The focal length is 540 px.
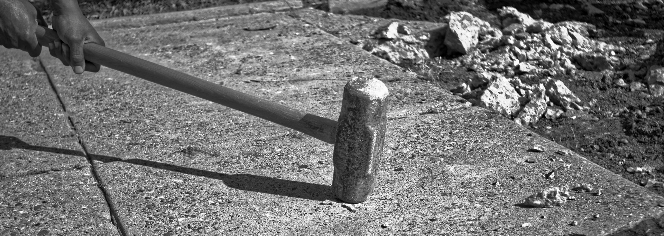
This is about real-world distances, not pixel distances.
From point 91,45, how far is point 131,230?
1140 mm

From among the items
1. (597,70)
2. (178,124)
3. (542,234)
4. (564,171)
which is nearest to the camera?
(542,234)

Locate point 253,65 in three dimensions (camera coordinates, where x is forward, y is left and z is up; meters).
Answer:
(4.23, 0.61, 0.41)

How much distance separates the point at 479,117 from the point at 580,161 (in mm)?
701

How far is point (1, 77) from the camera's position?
4.01 m

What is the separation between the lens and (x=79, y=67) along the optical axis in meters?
2.94

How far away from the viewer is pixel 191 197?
2.61m

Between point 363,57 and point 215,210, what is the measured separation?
2176 mm

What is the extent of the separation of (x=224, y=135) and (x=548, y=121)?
1.99 metres

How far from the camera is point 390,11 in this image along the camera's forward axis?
539cm

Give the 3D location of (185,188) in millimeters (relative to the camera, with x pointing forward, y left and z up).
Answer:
(2678, 723, -350)

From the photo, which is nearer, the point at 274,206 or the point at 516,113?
the point at 274,206

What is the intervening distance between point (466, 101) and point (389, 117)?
55 cm

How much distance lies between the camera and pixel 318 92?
3758 millimetres

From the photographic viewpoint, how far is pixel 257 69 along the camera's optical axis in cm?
414

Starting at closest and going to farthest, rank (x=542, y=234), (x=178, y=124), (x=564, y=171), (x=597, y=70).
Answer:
(x=542, y=234), (x=564, y=171), (x=178, y=124), (x=597, y=70)

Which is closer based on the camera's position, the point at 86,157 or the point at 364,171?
the point at 364,171

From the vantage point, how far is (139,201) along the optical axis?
258 centimetres

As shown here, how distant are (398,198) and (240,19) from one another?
3239 mm

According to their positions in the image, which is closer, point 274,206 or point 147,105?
point 274,206

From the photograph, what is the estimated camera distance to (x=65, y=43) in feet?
9.61

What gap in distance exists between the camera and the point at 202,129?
329 cm

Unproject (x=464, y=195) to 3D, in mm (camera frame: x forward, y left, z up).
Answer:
(2592, -632, -370)
